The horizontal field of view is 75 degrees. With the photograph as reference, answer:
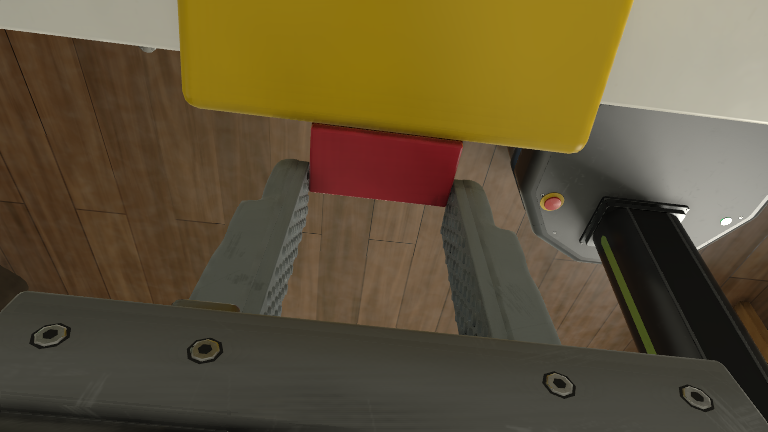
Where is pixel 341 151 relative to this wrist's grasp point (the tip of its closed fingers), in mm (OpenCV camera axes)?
(-10, -12, -18)

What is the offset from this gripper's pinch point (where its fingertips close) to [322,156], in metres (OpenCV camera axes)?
(-0.016, -0.011, -0.017)

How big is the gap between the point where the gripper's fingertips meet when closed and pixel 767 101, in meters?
0.23

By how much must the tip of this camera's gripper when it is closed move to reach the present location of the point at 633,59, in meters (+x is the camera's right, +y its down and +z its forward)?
(0.127, -0.072, 0.087)

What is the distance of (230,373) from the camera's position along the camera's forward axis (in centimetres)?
6.6

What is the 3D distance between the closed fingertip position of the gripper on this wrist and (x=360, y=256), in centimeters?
136.5

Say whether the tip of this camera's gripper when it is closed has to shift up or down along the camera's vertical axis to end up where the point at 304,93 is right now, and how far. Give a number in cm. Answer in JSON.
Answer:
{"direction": "up", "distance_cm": 2.7}

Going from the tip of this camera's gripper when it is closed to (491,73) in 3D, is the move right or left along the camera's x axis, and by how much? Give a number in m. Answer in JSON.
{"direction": "right", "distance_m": 0.031}

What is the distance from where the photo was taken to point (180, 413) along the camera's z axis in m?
0.06

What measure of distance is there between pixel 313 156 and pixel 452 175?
0.04 metres

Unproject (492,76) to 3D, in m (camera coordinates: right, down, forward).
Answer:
(0.029, -0.037, 0.134)

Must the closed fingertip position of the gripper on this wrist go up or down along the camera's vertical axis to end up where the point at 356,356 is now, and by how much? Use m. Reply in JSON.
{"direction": "down", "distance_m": 0.027}

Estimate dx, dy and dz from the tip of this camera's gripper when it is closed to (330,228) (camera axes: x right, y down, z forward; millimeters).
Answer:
(-153, 43, 1281)

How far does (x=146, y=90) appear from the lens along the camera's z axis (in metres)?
1.16

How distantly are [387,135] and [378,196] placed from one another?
0.073 ft

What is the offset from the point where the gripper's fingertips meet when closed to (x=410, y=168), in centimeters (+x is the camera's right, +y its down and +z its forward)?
(1.0, -0.8, -1.5)

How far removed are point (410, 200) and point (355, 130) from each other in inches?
1.17

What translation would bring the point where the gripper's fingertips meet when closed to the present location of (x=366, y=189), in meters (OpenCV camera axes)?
(-0.003, -0.002, -0.009)

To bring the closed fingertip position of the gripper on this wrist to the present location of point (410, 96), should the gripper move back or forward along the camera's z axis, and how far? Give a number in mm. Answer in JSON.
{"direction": "back", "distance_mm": 28}

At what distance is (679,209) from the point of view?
3.322 feet
